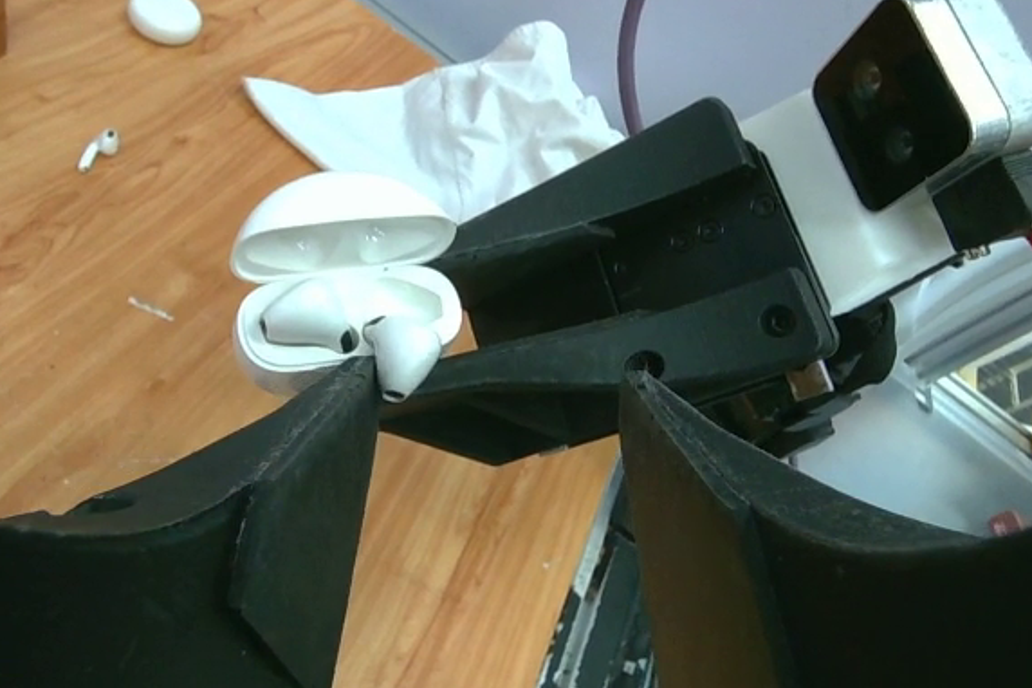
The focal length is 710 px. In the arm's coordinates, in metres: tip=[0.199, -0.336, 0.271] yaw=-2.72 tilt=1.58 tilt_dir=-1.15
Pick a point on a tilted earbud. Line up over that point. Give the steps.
Tilted earbud: at (399, 353)
Spot straight below the gripper: (469, 405)
Offset right in the picture ~ -0.021 m
Offset up in the picture ~ -0.001 m
Picture right, in the arm's axes = (cos(yaw), sin(yaw)) = (cos(-2.72), sin(-2.72)) = (-0.912, -0.409)
Picture up, in the arm's axes = (-sin(yaw), cos(yaw)) = (0.409, -0.912)
Move = offset right * picture right + offset up * picture up = -0.021 * (-0.912, -0.409) + (-0.001) * (0.409, -0.912) = (0.019, 0.010) m
Goal = tip + move = (0.199, -0.336) + (0.019, 0.010) = (0.218, -0.326) m
Length of the move = sqrt(0.019**2 + 0.010**2) = 0.021 m
Lined up before moving (within 0.02 m)? 0.021 >= 0.02, so no
